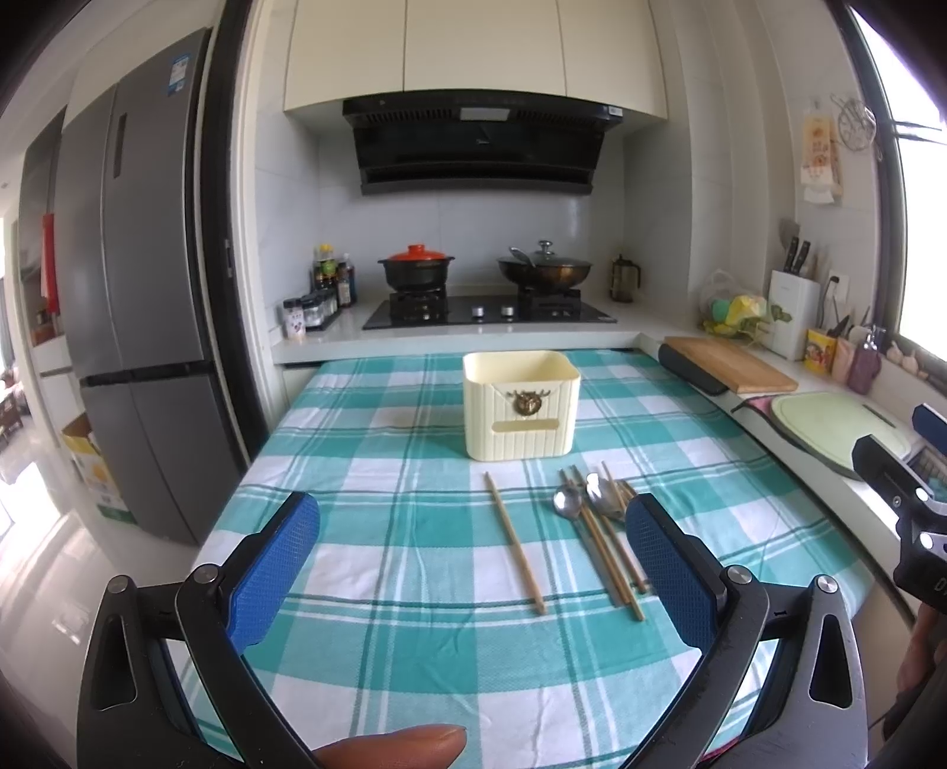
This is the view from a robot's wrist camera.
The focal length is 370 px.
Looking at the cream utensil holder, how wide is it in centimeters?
Approx. 15.9 cm
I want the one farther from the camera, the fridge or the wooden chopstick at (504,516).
The fridge
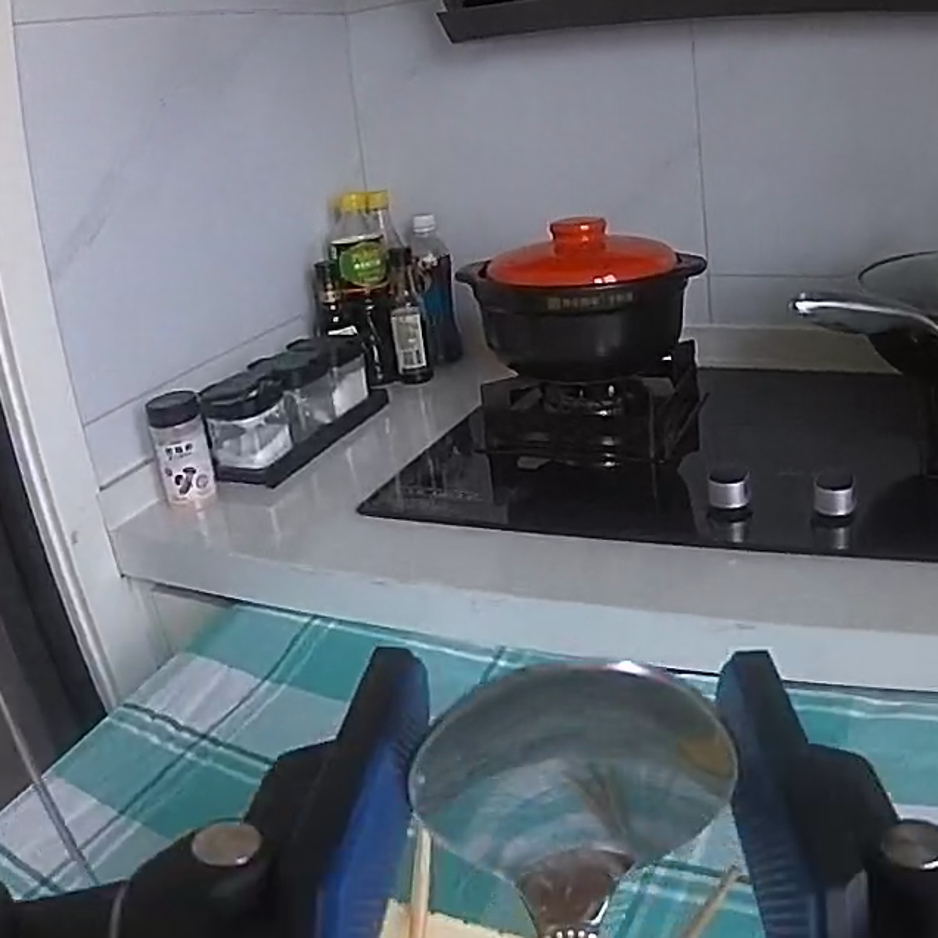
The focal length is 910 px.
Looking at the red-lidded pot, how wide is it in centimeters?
Approx. 21.2 cm
